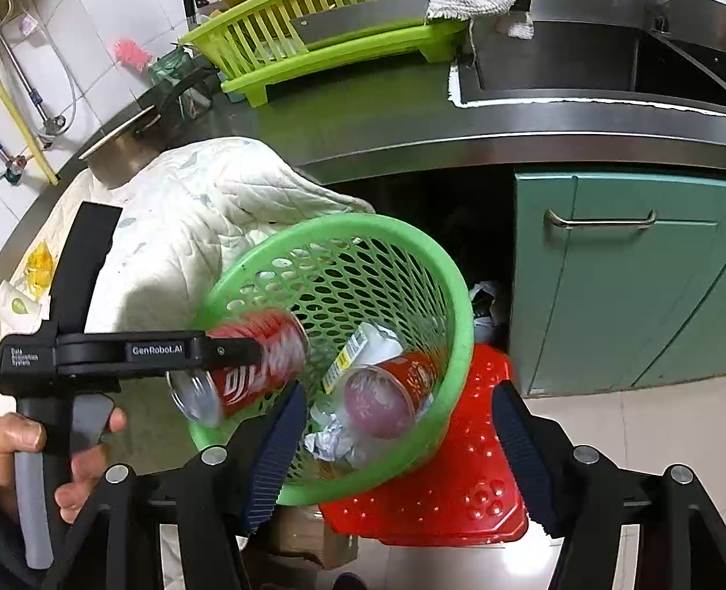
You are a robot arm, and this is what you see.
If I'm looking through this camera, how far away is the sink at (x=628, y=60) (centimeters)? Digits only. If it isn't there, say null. 46.0
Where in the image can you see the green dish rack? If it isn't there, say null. (x=339, y=53)
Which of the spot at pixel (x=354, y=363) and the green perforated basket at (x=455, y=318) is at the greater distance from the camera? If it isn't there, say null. spot at pixel (x=354, y=363)
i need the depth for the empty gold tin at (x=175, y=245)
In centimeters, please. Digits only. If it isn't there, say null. null
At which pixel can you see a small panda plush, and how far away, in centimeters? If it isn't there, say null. null
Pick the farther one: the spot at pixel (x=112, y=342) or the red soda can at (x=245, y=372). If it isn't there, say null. red soda can at (x=245, y=372)
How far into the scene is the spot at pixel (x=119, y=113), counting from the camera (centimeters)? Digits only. 60.2
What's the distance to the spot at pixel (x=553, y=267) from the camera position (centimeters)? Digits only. 38.3
